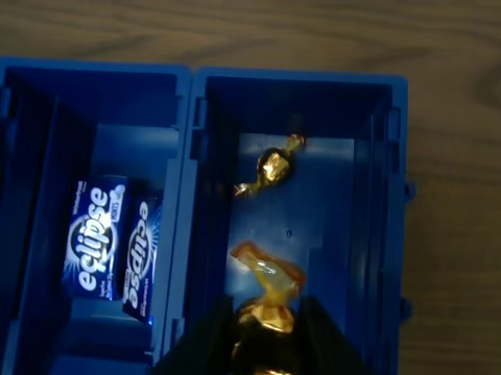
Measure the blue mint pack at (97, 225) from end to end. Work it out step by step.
True span: about 7.5 cm
Edge pixels: (89, 297), (103, 176)
Span in the image = sqrt((103 - 89)^2 + (297 - 176)^2) = 122 px
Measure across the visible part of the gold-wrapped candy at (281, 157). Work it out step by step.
True span: about 5.7 cm
Edge pixels: (244, 195), (303, 136)
Span in the image = sqrt((303 - 244)^2 + (195 - 136)^2) = 83 px
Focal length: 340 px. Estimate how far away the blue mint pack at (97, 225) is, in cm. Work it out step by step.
Depth = focal length * true span / span in the image = 340 * 7.5 / 122 = 20.9 cm
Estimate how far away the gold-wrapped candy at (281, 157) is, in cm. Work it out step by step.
Depth = focal length * true span / span in the image = 340 * 5.7 / 83 = 23.3 cm
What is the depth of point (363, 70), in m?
0.24
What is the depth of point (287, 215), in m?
0.23
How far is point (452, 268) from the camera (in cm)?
22.4
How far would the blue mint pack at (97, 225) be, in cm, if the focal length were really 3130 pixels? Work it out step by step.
Depth = focal length * true span / span in the image = 3130 * 7.5 / 122 = 192.4 cm
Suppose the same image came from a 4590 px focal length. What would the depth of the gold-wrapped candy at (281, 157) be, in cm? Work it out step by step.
Depth = focal length * true span / span in the image = 4590 * 5.7 / 83 = 315.2 cm
